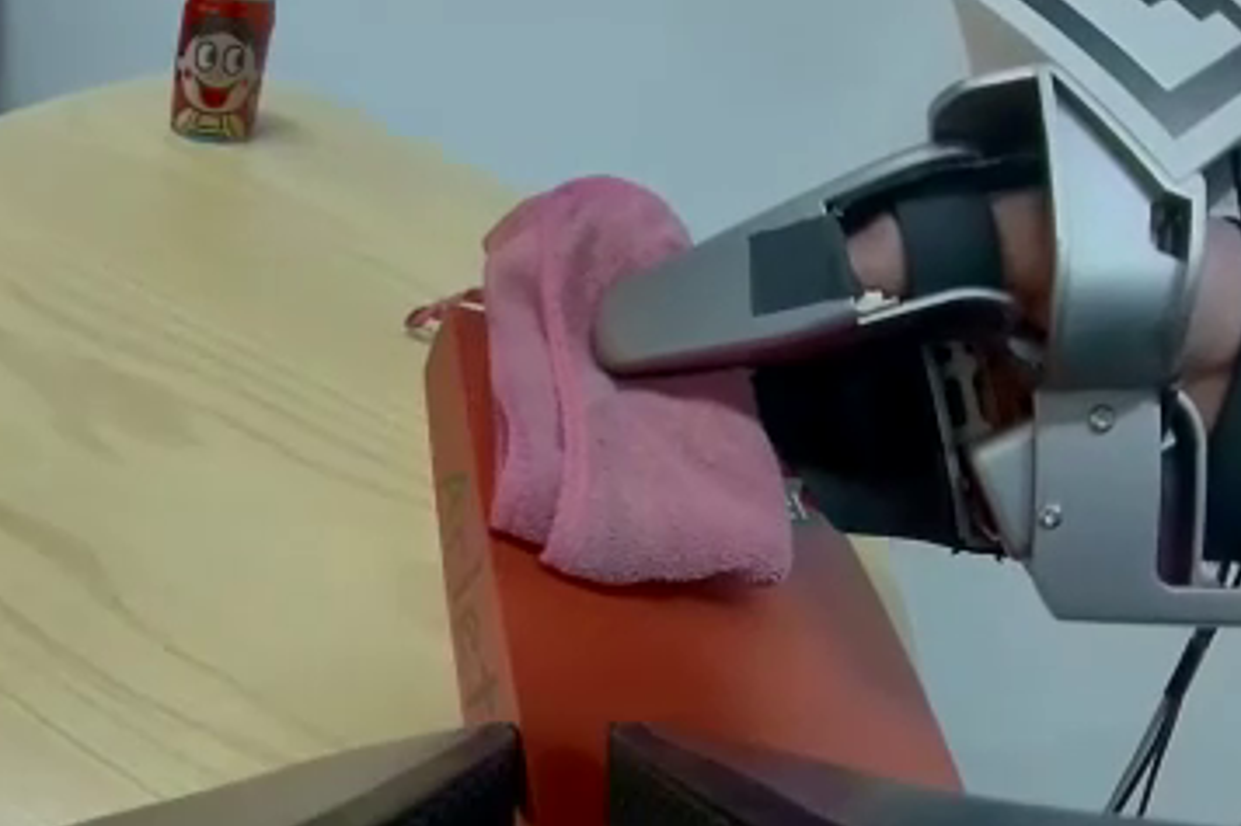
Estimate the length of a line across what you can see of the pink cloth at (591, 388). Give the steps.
True span ≈ 7.2 cm
Endpoints: (492, 398), (745, 374)
Span in pixels = √((745 − 492)² + (398 − 374)²) = 254 px
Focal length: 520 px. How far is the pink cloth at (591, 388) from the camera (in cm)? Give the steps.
Depth = focal length × true span / span in pixels = 520 × 7.2 / 254 = 14.7 cm
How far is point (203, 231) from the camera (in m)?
0.199
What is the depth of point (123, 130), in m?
0.218
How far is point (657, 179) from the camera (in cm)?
85.2
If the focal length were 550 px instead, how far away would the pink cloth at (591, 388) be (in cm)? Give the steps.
Depth = focal length × true span / span in pixels = 550 × 7.2 / 254 = 15.6 cm
